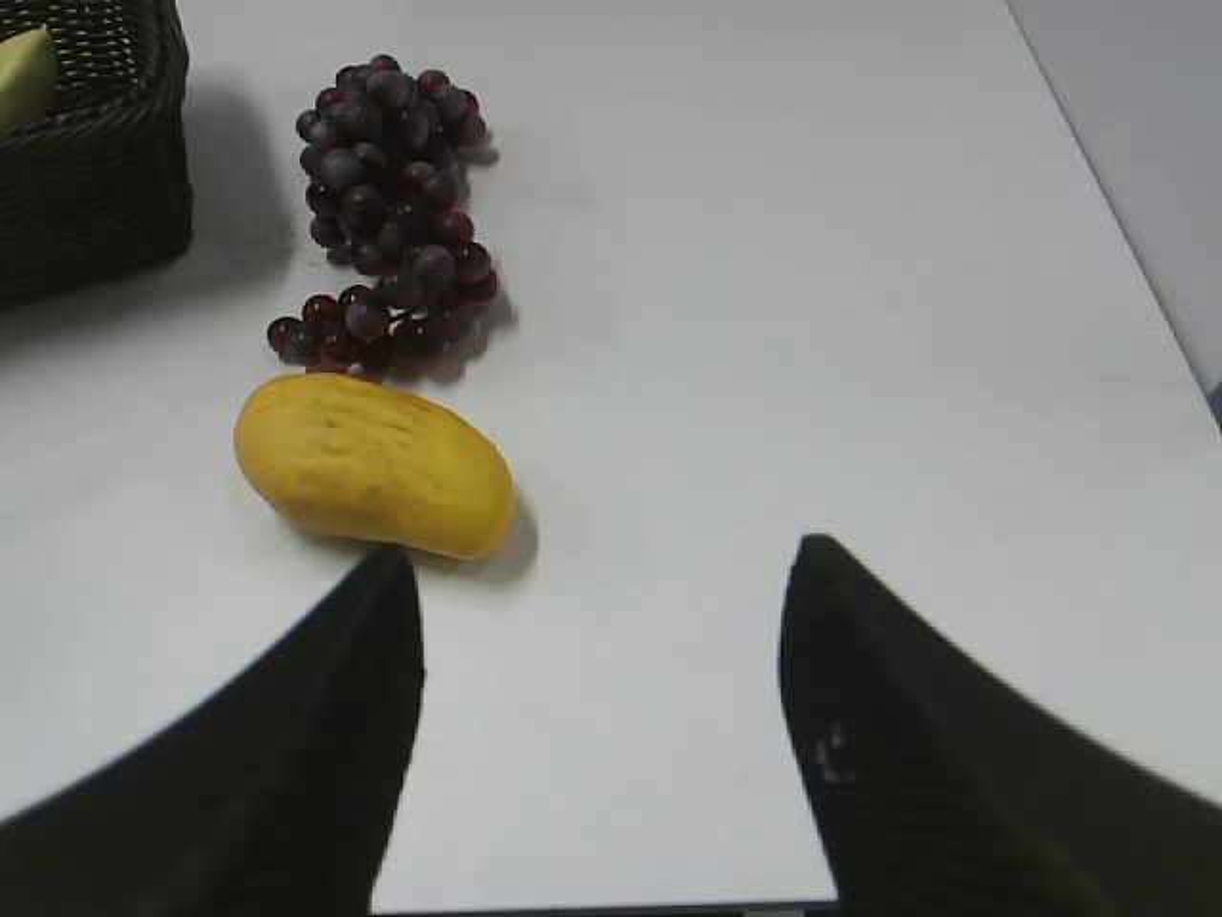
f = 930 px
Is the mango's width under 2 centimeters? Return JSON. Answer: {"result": false}
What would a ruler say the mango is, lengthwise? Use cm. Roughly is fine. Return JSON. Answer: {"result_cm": 11}
